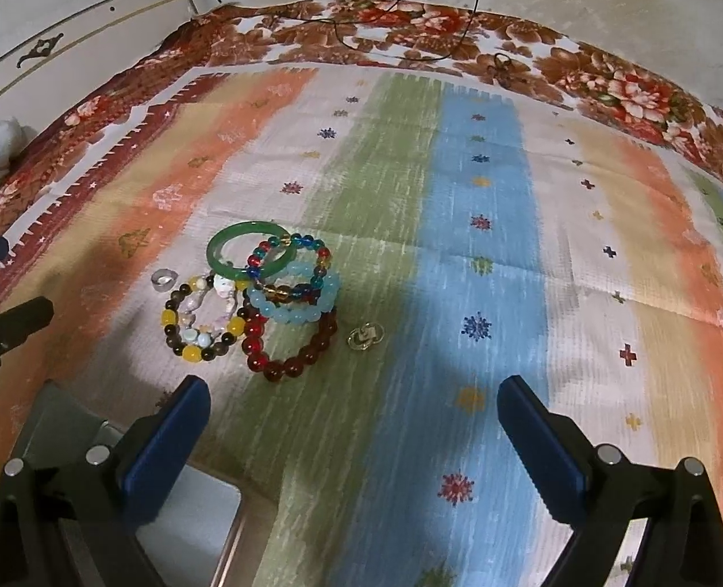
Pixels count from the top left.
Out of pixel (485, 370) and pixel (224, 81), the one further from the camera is pixel (224, 81).
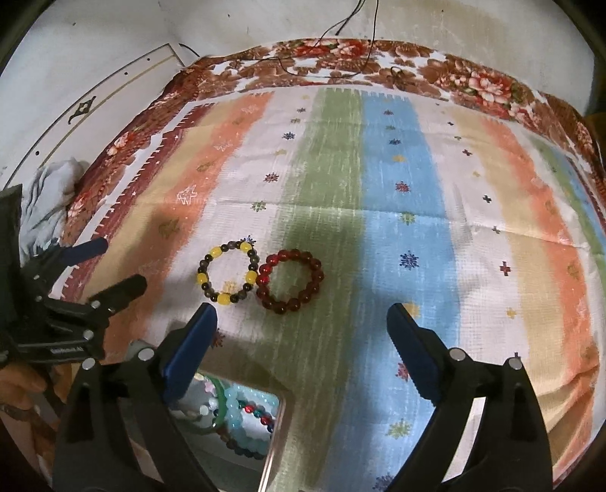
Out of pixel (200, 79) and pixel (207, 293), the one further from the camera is pixel (200, 79).
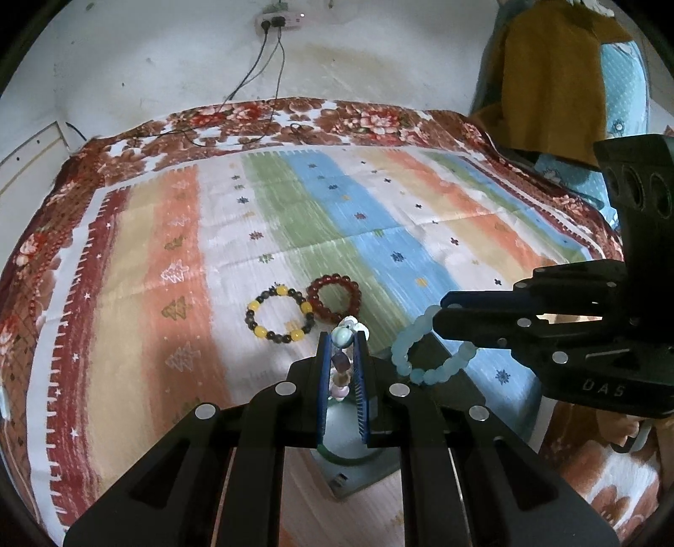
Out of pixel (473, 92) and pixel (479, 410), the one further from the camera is pixel (473, 92).
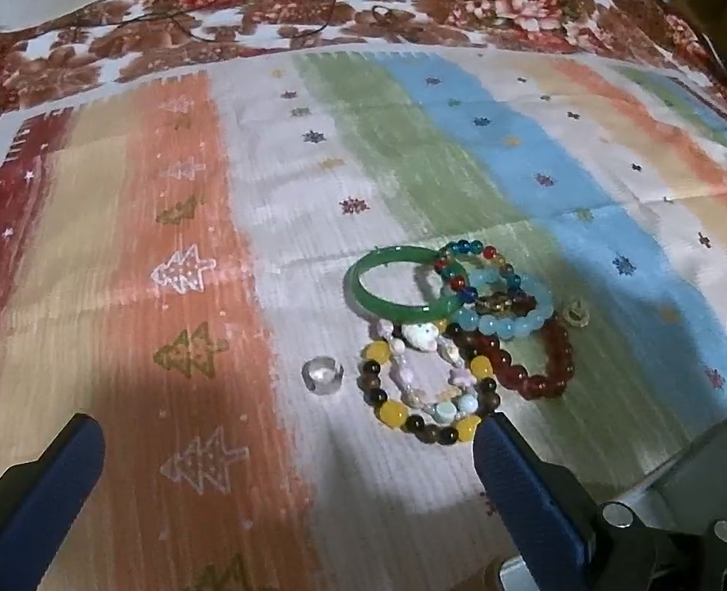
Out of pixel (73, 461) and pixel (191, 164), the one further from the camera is pixel (191, 164).
